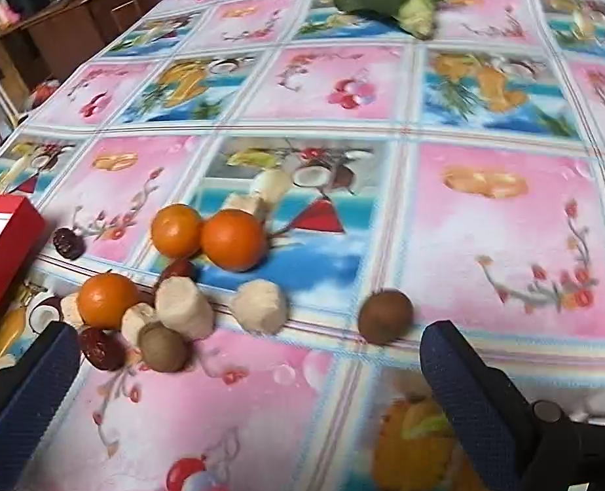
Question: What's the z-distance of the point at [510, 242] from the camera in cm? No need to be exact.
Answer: 20 centimetres

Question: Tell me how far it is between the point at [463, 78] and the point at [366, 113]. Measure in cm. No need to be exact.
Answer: 10 centimetres

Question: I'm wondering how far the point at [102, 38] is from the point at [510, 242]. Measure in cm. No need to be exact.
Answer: 157 centimetres

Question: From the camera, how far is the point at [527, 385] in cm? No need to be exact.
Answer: 15 centimetres

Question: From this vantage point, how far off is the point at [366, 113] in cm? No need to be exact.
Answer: 28 centimetres

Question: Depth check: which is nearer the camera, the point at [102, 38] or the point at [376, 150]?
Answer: the point at [376, 150]

